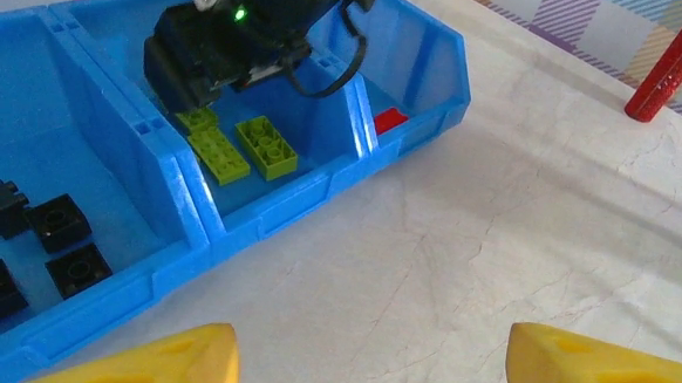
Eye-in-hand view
- What distance separates the green brick at (196,121) from the camera, in millimetres? Digits only.
= 446
- Tell me the sideways distance I'd have to cover to line up with the lime-green lego at (274,157). Answer in millimetres. Digits only. Use signs: + is right.
= -85
- Please estimate how far the lime-green lego at (274,157) lies ahead of the gripper tips along its pointing axis. Answer in millimetres. Digits only.
= 316
- The gripper needs to line up with the green brick at (196,121); what side-to-side move does that take, in millimetres? Digits only. Positive means right.
= -167
